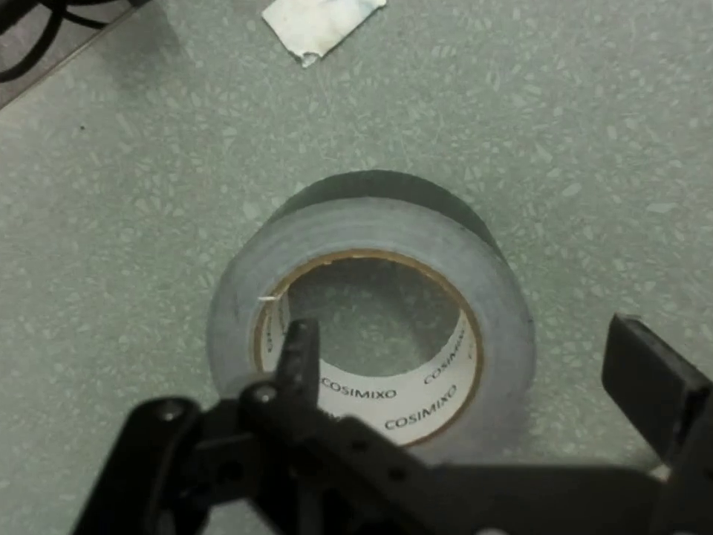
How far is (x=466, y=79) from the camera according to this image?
207 mm

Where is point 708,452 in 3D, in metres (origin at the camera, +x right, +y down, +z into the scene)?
(0.058, 0.031, 0.090)

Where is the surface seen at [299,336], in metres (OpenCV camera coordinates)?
(-0.015, 0.018, 0.143)

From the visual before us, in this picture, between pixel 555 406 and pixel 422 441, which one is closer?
pixel 422 441

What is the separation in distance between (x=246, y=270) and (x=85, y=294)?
11.8 centimetres

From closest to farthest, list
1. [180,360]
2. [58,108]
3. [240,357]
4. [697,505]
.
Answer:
[697,505] → [240,357] → [58,108] → [180,360]

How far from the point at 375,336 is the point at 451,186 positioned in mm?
75

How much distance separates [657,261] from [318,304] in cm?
14.2

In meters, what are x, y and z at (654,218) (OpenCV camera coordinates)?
(0.118, -0.019, 0.217)

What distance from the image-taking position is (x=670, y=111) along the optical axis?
204 mm

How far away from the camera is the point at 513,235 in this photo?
0.737 feet

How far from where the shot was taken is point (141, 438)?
0.100m

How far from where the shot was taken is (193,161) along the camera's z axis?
0.748ft

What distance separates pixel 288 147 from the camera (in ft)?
0.729

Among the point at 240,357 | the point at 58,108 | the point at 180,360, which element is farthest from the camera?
the point at 180,360

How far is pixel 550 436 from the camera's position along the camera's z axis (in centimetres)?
25.2

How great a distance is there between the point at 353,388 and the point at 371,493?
0.162 metres

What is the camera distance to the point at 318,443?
9.3 cm

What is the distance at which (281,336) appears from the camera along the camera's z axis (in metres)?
0.227

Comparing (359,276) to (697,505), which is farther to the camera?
(359,276)

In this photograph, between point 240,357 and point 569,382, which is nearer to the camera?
point 240,357

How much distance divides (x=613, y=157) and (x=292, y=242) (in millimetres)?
129

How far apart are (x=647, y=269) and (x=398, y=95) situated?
0.404 feet
